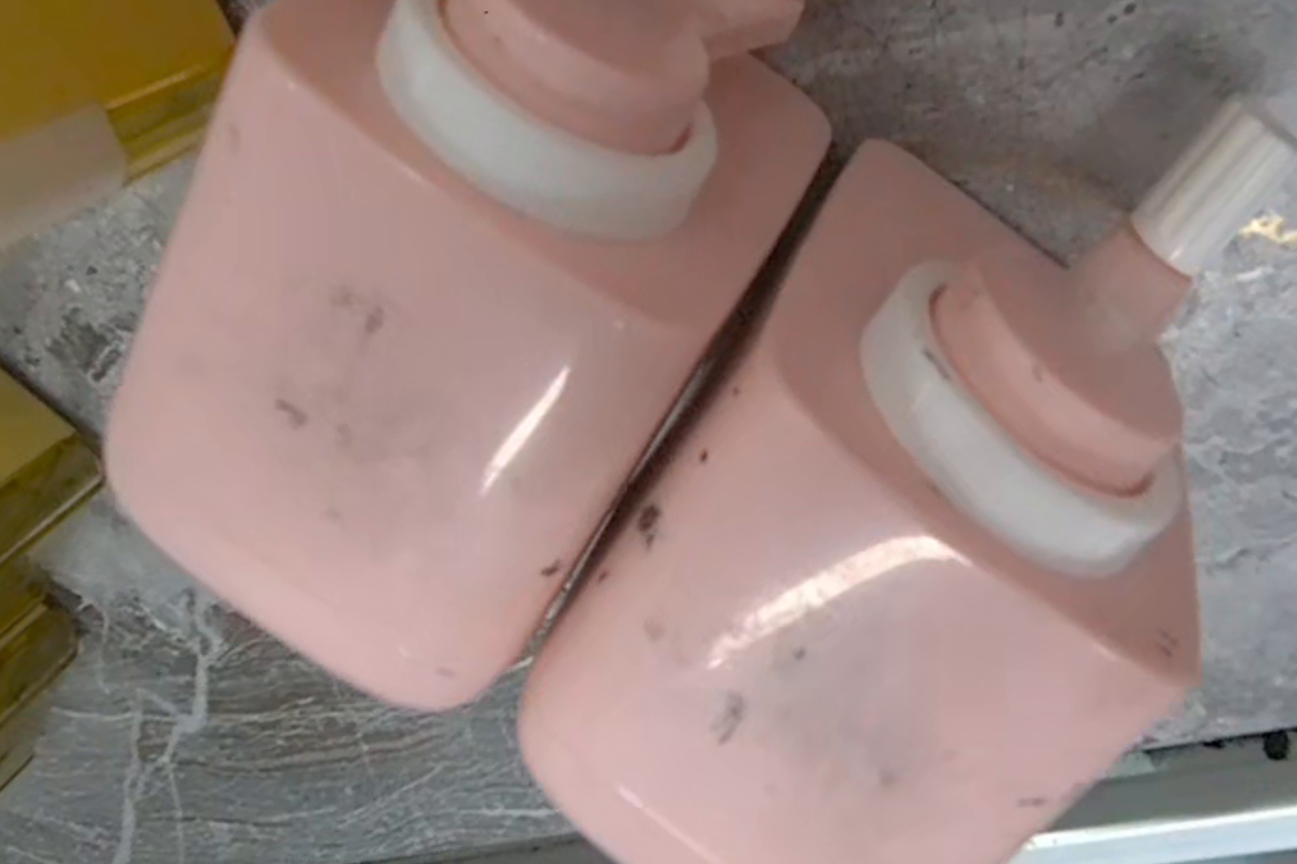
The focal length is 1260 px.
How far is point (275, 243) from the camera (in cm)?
12.2
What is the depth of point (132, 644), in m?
0.27
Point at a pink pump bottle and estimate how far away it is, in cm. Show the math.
Location: (880, 625)
Edge pixels: (737, 355), (1197, 659)
Size in the image = √((1197 - 737)² + (659 - 355)²) = 551 px
Physical size ≈ 5.2 cm
Distance from the camera = focal length × physical size / size in the image = 1260 × 5.2 / 551 = 11.9 cm
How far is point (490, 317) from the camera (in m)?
0.12
